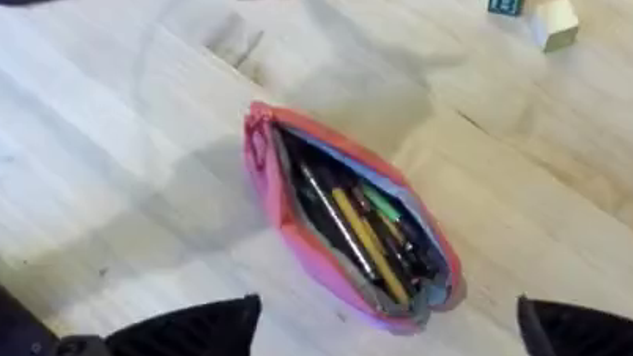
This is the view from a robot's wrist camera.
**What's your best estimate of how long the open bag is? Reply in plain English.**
The overall length of the open bag works out to 0.214 metres.

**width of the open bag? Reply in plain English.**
A grasp on the open bag requires a jaw opening of about 0.097 metres.

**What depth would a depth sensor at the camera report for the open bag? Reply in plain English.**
From the lens, the open bag is about 0.461 metres away.

